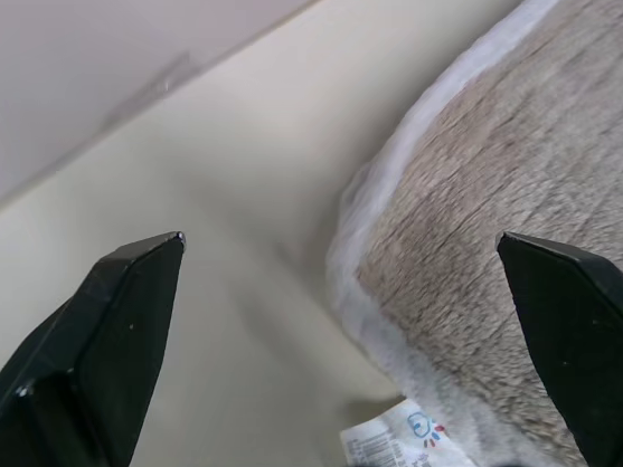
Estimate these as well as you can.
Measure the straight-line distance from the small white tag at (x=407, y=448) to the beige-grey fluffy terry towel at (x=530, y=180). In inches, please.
3.3 in
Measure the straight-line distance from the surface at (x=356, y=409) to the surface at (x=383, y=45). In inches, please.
4.9 in
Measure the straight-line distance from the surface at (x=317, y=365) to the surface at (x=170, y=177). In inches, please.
2.9 in
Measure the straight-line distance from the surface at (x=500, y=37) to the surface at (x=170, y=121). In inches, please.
4.7 in
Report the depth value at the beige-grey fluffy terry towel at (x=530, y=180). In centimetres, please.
13.2 cm
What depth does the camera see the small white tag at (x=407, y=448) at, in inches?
4.4 in
